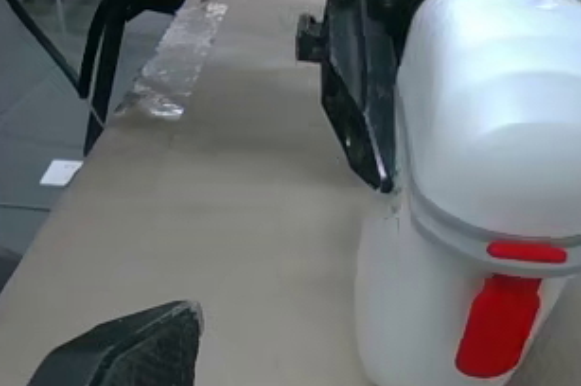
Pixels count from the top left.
**What's the depth of the red latch at x=504, y=324 in this frame in centimeters? Roughly is fine.**
16

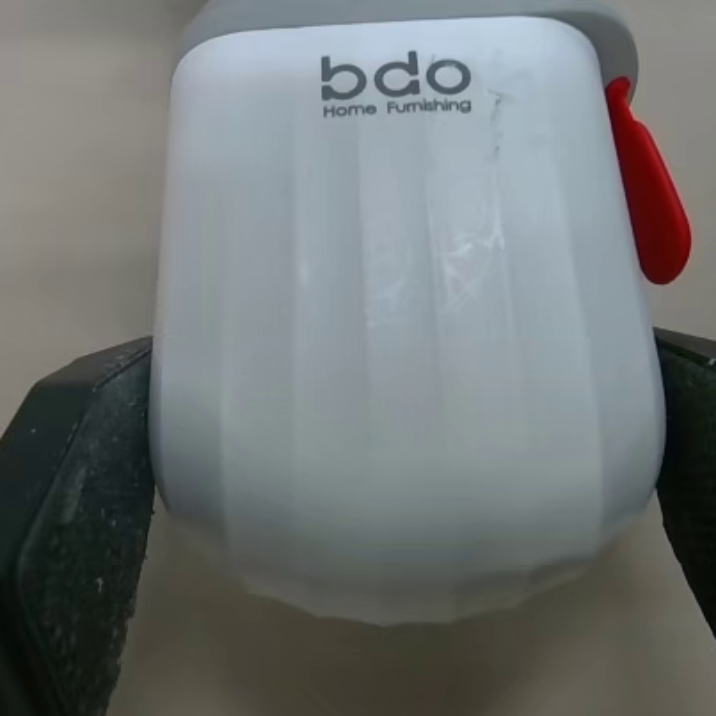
**What's the depth of the white case cover at x=398, y=290 in this frame in centimeters? Roughly is fine.**
8

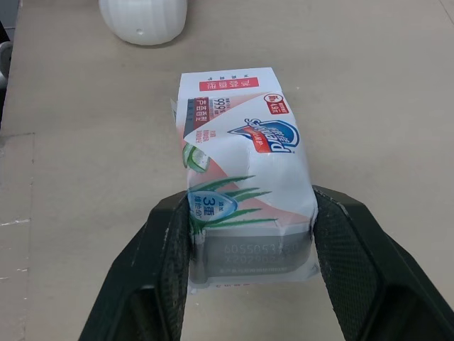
**What's the depth of the pack at x=241, y=160 in this frame in centimeters? Roughly is fine.**
9

